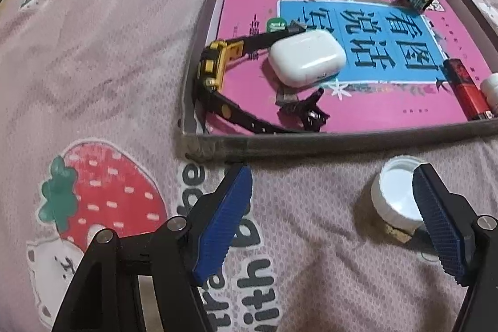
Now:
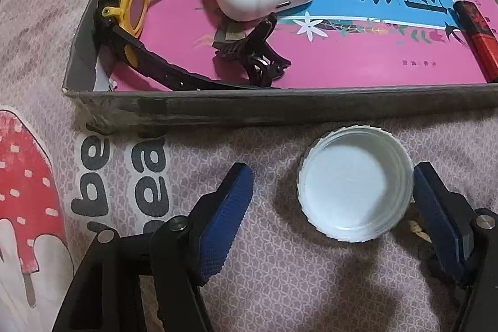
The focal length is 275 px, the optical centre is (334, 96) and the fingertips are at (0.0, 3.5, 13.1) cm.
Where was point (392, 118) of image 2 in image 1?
[396, 149]
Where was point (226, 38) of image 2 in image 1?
[284, 98]
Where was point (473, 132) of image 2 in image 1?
[459, 156]
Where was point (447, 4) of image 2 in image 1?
[438, 62]
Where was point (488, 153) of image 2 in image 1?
[472, 171]
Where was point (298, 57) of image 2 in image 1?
[333, 111]
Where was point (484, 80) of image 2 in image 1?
[465, 119]
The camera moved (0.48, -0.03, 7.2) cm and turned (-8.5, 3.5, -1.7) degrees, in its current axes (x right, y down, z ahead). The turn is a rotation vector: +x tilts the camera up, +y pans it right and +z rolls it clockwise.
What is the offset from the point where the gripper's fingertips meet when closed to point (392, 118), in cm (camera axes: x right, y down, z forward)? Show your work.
In image 1: (396, 149)
Lens distortion: too large to triangulate
Depth by eye ≈ 13.5 cm
Right of the camera = (x - centre x) * depth / focal length = (392 - 334) * 13.5 / 275 = 2.8 cm
Down from the camera = (y - centre y) * depth / focal length = (118 - 96) * 13.5 / 275 = 1.1 cm
Offset = (right, down, depth) - fingertips = (2.8, 1.1, 13.5) - (0.0, 3.5, 13.1) = (2.8, -2.4, 0.4) cm
Between the fingers? no
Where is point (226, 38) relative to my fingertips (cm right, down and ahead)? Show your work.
In image 1: (284, 98)
Lens distortion: too large to triangulate
Depth by eye ≈ 13.0 cm
Right of the camera ≈ -5.5 cm
Down from the camera ≈ -2.9 cm
Offset = (right, down, depth) - fingertips = (-5.5, -2.9, 13.0) - (0.0, 3.5, 13.1) = (-5.5, -6.4, -0.1) cm
Between the fingers? no
